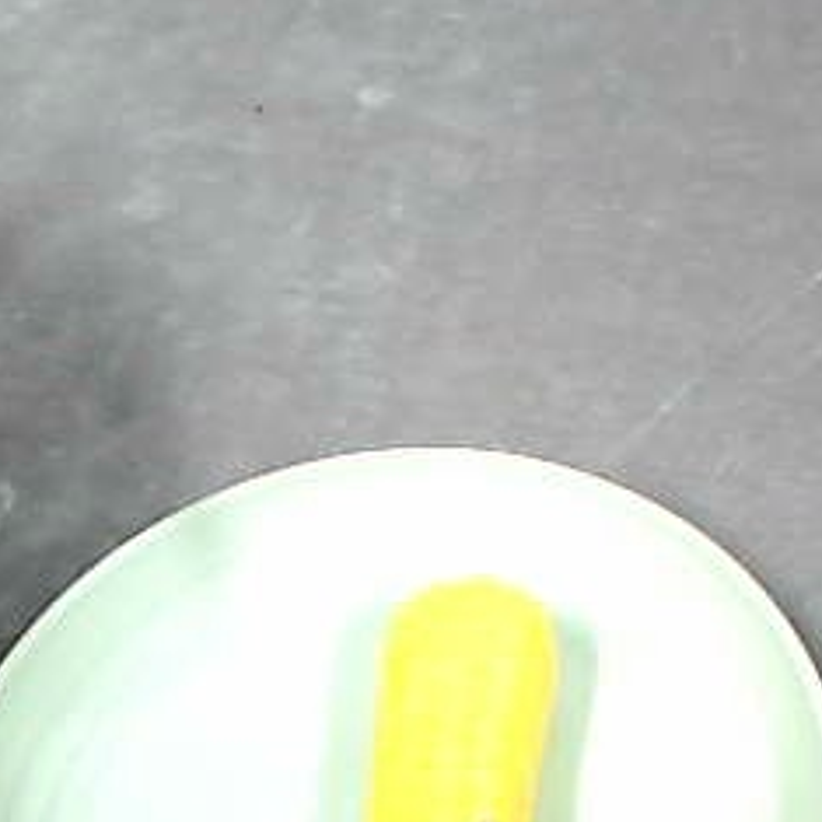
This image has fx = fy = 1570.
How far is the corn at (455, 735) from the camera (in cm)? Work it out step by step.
Real size ≈ 3.7 cm
Opposite edges: (377, 727), (544, 745)
Size in pixels = √((544 - 377)² + (745 - 727)²) = 168 px
Distance from the camera = focal length · real size / size in pixels = 1570 · 3.7 / 168 = 34.6 cm
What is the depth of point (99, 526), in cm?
43.6
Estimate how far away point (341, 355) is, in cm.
46.8
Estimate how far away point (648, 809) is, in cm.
35.7
